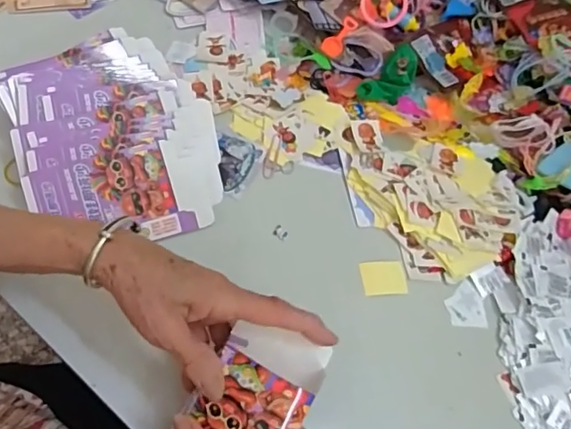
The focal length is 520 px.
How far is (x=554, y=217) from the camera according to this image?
521 millimetres

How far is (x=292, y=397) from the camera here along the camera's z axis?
0.33m

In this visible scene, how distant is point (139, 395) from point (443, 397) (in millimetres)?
244

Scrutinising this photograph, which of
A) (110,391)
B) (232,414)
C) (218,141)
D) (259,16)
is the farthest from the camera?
(259,16)

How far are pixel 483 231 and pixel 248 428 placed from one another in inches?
11.39

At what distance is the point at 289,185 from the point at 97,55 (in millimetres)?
214

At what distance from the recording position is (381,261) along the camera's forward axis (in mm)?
484

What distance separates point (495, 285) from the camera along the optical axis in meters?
0.49

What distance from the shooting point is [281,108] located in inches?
20.55

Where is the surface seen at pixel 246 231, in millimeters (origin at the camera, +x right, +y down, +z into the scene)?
(-37, 15, 465)

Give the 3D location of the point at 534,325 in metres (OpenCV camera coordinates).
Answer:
(0.206, 0.092, 0.470)

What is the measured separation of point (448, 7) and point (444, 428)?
0.44 metres

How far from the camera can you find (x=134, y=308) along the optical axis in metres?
0.31

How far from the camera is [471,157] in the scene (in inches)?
21.11

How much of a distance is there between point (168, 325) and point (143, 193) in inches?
6.35

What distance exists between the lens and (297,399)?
1.076 feet

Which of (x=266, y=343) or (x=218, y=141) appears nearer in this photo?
(x=266, y=343)

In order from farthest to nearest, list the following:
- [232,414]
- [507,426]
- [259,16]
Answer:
[259,16]
[507,426]
[232,414]

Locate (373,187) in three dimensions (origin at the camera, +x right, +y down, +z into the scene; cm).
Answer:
(8.1, -2.6, 50.2)

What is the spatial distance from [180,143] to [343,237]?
0.563 ft

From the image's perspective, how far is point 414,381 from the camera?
446mm

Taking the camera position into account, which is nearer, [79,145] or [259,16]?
[79,145]

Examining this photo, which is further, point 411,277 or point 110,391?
point 411,277
